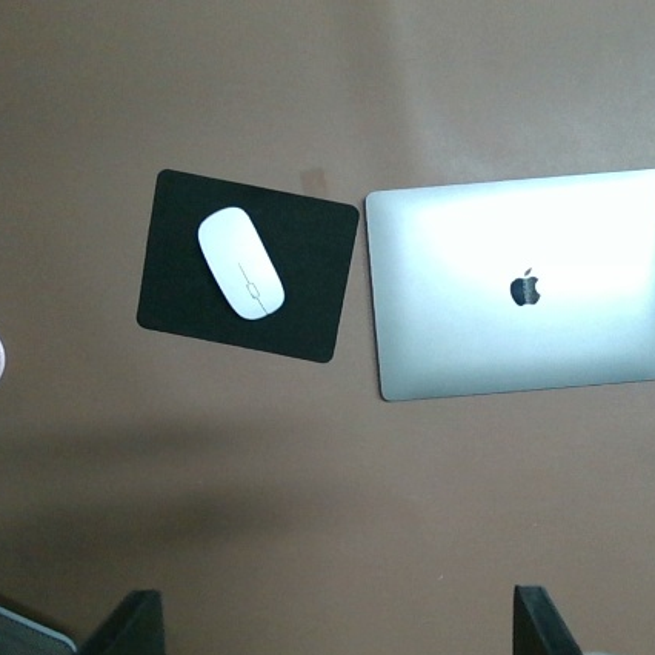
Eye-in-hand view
What is the true length of the white mouse seen at (236, 254), not its size in pixels in millimetres? No need to be exact. Number only. 111
narrower than 100 mm, the white mouse seen at (236, 254)? Yes
How far away from the viewer does the white mouse seen at (236, 254) sit in millimetres? No need to be exact. Number only. 581
